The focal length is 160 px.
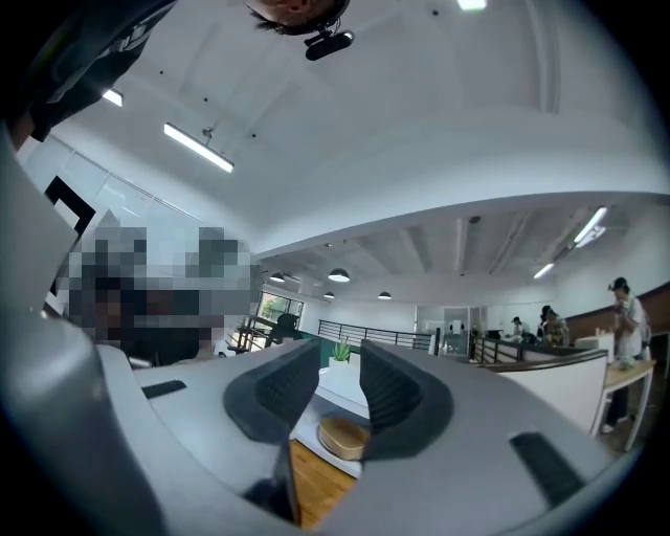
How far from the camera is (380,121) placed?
1717mm

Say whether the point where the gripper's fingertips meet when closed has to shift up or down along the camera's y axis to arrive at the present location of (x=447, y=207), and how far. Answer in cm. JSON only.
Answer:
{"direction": "up", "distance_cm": 52.0}

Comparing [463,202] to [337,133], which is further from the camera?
[337,133]

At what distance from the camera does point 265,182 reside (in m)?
3.08

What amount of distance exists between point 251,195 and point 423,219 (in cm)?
356.5

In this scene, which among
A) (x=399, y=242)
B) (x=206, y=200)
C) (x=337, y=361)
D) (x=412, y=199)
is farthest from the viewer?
(x=399, y=242)

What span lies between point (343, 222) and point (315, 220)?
544 mm

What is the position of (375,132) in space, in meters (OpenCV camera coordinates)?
(0.558, -1.946, 1.881)

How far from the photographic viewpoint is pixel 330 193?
84.59 inches

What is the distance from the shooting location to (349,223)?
1684mm

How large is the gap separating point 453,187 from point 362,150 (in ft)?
5.26

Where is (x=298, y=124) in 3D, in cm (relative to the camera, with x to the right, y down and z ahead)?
(-58.6, -215.1, 189.6)

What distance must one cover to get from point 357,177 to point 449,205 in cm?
124.8

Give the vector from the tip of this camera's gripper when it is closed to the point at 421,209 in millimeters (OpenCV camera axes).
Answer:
(725, -522, 1108)

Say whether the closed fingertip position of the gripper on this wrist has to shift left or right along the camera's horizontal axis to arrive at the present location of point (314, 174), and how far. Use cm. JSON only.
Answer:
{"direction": "left", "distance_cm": 42.1}

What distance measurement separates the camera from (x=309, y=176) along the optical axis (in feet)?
9.21

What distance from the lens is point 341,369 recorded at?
0.48m

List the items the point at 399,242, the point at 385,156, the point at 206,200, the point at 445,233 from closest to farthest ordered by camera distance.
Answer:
the point at 385,156 < the point at 206,200 < the point at 445,233 < the point at 399,242

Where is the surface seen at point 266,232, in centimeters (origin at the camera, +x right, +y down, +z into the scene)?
(-146.6, -65.9, 306.5)

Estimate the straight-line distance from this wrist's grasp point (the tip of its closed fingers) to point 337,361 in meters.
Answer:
0.47

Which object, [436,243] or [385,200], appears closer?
[385,200]

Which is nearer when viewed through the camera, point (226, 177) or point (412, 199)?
point (412, 199)

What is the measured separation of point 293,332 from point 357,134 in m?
2.80

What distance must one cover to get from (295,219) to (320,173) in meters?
0.98

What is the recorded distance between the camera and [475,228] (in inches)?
117.21

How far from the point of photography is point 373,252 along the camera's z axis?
17.046 ft

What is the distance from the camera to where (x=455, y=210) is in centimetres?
109.7
